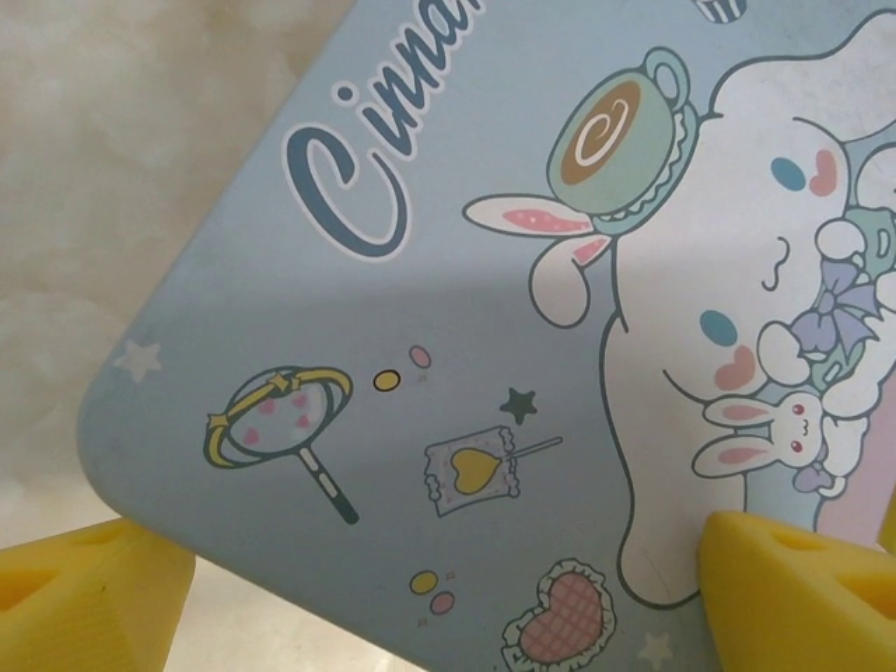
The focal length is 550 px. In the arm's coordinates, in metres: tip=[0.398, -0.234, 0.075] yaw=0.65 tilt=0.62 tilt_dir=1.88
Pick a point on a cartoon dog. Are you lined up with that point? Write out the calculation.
Cartoon dog: pixel (786, 238)
Going straight down, the gripper lands at: (443, 541)
Offset right in the image: about 0.059 m
Offset up in the image: about 0.052 m
Image right, in the arm's axes = (cos(yaw), sin(yaw)) = (cos(0.65), sin(0.65)) = (0.796, 0.605)
Image up, in the arm's axes = (-sin(yaw), cos(yaw)) = (-0.605, 0.796)
Move = offset right * image right + offset up * image up = 0.059 * (0.796, 0.605) + 0.052 * (-0.605, 0.796) = (0.016, 0.077) m
New position = tip + move = (0.398, -0.234) + (0.016, 0.077) = (0.414, -0.157) m
Distance to move = sqrt(0.016^2 + 0.077^2) = 0.079 m
Lined up (within 0.02 m)? 0.079 >= 0.02, so no
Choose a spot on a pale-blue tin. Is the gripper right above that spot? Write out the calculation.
Pale-blue tin: pixel (420, 280)
Going straight down, the gripper lands at: (443, 541)
Offset right in the image: about -0.008 m
Offset up in the image: about 0.041 m
Image right, in the arm's axes = (cos(yaw), sin(yaw)) = (cos(0.65), sin(0.65)) = (0.796, 0.605)
Image up, in the arm's axes = (-sin(yaw), cos(yaw)) = (-0.605, 0.796)
Move = offset right * image right + offset up * image up = -0.008 * (0.796, 0.605) + 0.041 * (-0.605, 0.796) = (-0.031, 0.028) m
New position = tip + move = (0.398, -0.234) + (-0.031, 0.028) = (0.367, -0.206) m
Distance to move = sqrt((-0.031)^2 + 0.028^2) = 0.042 m
Lined up (within 0.02 m)? 0.042 >= 0.02, so no
